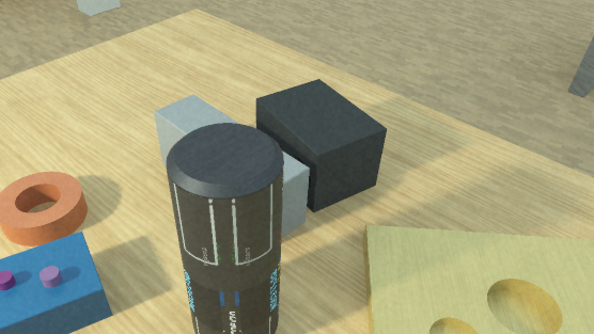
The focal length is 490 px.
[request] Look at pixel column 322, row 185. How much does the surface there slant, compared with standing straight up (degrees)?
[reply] 0
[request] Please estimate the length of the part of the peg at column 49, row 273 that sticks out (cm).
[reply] 0.7
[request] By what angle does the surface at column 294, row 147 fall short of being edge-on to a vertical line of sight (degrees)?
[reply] 0
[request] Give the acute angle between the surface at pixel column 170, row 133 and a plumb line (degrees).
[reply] 0
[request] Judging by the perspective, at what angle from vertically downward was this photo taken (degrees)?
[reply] 51
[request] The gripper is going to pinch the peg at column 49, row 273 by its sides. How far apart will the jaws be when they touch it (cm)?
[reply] 1.1
